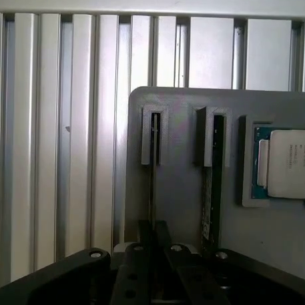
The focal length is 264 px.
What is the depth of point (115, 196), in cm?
18.4
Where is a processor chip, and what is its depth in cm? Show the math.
Position in the image: (296, 163)
Edge pixels: (296, 198), (301, 129)
Apparent size = √((301 - 296)² + (198 - 129)²) = 69 px
True size ≈ 4.2 cm
Distance = focal length × true size / apparent size = 264 × 4.2 / 69 = 16.1 cm
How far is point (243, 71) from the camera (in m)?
0.181
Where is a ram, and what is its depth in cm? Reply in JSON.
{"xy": [154, 165], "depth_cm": 15.5}
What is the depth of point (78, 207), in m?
0.185
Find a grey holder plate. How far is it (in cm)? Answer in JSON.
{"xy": [178, 199], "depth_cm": 17.2}
